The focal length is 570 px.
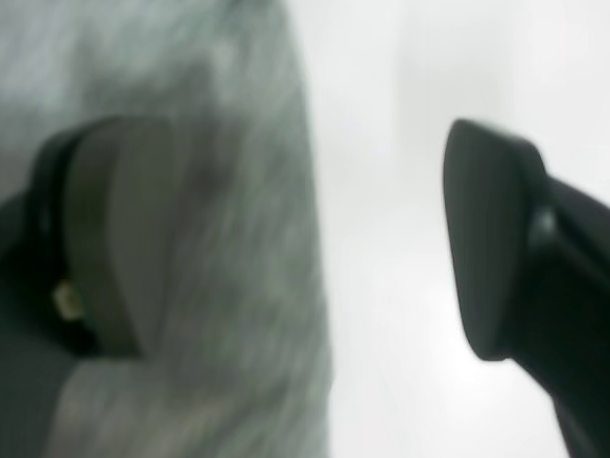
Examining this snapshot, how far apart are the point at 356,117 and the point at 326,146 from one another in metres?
0.014

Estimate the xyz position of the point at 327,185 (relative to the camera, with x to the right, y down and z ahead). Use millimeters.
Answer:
(7, -14, 182)

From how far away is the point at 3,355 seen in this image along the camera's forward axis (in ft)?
0.248

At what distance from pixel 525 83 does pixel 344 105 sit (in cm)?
6.7

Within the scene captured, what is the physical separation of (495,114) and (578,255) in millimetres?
131

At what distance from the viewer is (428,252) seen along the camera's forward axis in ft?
0.627

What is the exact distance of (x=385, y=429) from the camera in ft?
0.622

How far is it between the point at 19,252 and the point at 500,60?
0.559 ft

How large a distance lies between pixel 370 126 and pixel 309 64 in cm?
2.8

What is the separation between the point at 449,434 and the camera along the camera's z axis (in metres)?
0.194

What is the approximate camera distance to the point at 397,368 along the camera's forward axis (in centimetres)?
19.0

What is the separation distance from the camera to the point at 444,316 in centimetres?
19.3

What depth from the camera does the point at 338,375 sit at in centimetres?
18.5

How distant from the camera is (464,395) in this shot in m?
0.195

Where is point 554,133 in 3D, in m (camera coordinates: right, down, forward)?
(0.088, -0.034, 0.200)

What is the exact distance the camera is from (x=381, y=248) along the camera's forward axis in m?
0.187

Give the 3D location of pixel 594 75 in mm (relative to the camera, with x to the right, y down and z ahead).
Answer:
(105, -56, 203)
